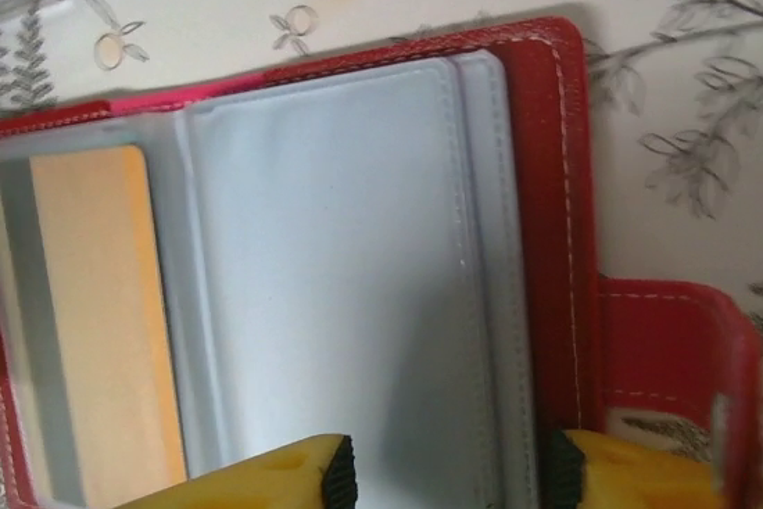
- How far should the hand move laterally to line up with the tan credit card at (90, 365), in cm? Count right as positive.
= -8.7
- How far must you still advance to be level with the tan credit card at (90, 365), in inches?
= 1.5
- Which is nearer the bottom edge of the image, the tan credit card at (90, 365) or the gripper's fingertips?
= the gripper's fingertips
